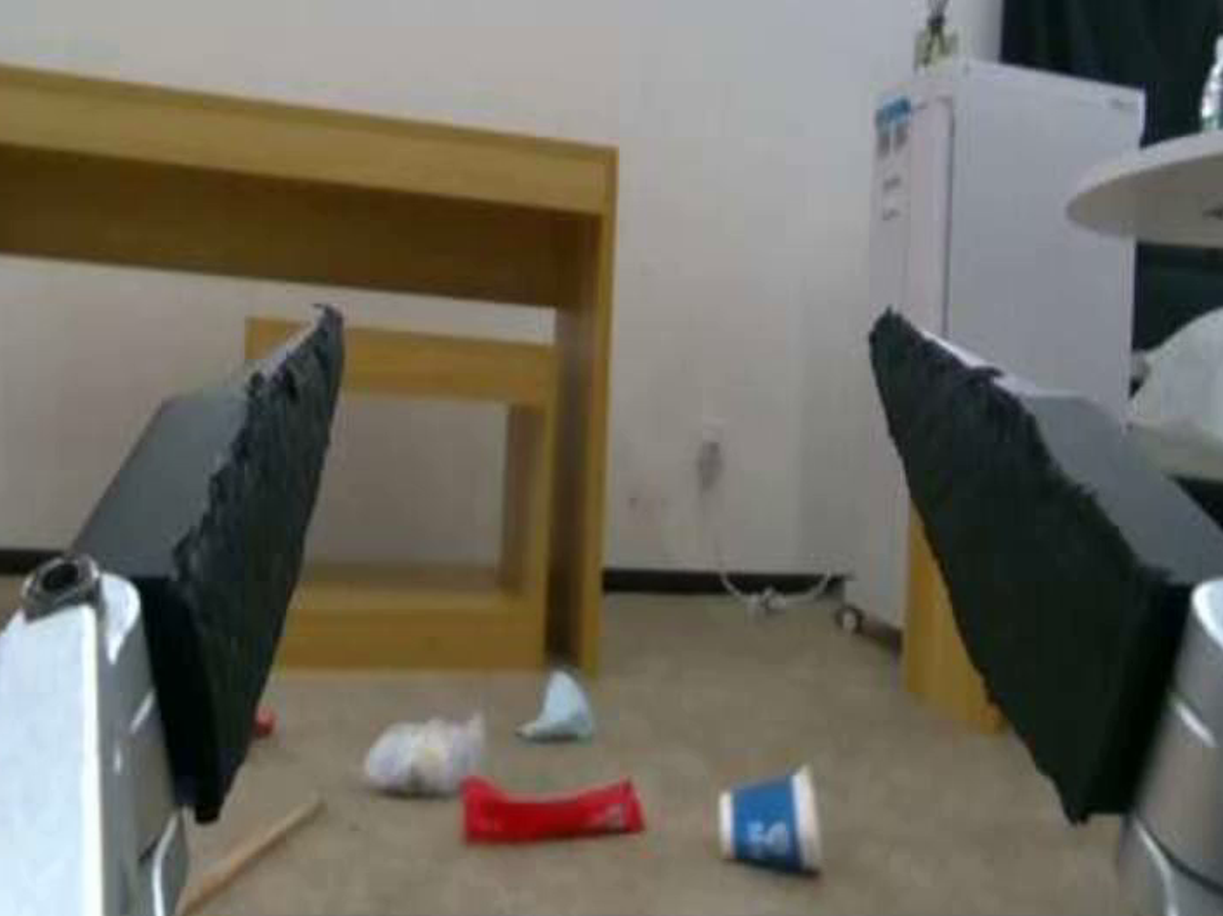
[request] What's the distance from my viewpoint to the plastic bag seen at 417,760 (cm)?
[reply] I'd estimate 108.2 cm.
[request] The plastic bag seen at 417,760: how long (cm)?
[reply] Maybe 15.2 cm.
